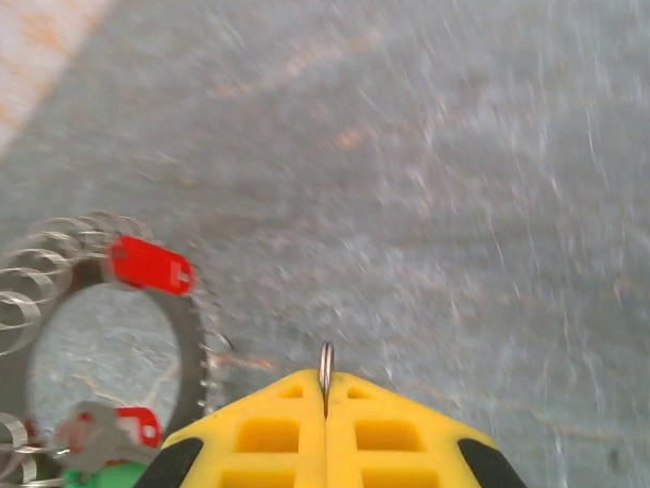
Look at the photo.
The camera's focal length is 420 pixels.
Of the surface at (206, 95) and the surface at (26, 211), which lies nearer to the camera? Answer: the surface at (206, 95)
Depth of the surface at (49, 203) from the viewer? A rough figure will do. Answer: 47 centimeters
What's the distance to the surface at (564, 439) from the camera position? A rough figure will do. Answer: 18 centimeters
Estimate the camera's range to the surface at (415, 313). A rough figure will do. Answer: 23 centimeters
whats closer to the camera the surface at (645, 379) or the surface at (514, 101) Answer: the surface at (645, 379)
